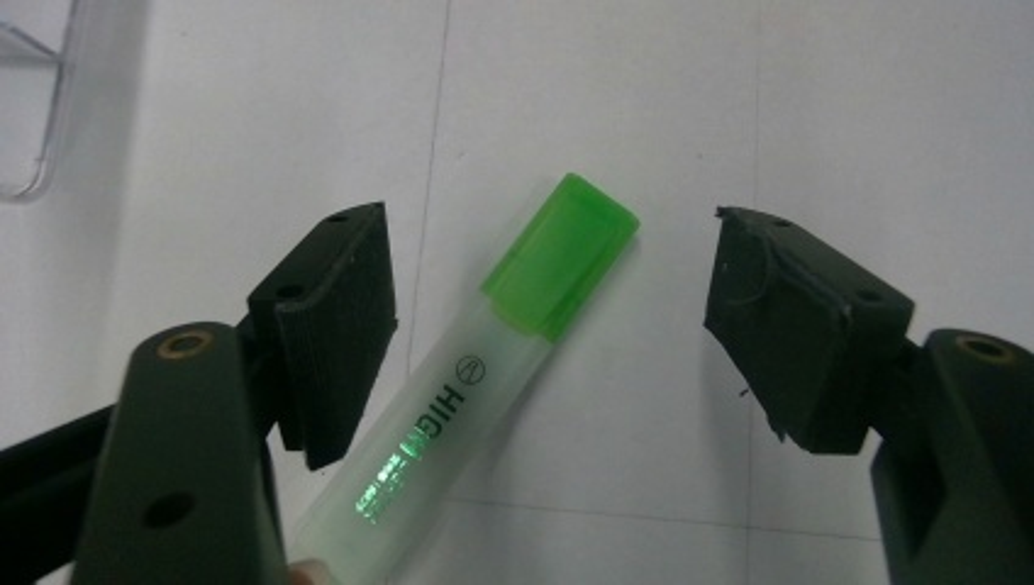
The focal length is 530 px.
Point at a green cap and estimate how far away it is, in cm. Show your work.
Position in the image: (554, 264)
Endpoints: (512, 322), (604, 196)
Size in the image = sqrt((604 - 512)^2 + (322 - 196)^2) = 156 px
True size: about 4.0 cm
Distance = focal length * true size / size in the image = 530 * 4.0 / 156 = 13.6 cm
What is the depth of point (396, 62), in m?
0.158
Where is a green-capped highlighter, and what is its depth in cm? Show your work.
Position in the image: (367, 517)
Endpoints: (425, 358), (504, 415)
Size in the image = sqrt((504 - 425)^2 + (415 - 358)^2) = 97 px
True size: about 2.5 cm
Distance = focal length * true size / size in the image = 530 * 2.5 / 97 = 13.7 cm
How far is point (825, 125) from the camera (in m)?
0.151
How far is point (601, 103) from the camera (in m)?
0.153
